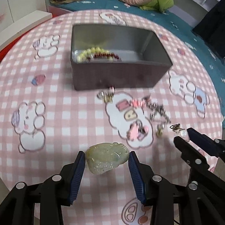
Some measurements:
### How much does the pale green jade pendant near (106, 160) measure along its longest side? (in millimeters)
40 mm

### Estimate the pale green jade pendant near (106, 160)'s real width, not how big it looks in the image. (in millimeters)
27 mm

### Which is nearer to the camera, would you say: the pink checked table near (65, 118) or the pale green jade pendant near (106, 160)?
the pale green jade pendant

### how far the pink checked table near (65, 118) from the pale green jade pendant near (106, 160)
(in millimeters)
97 mm

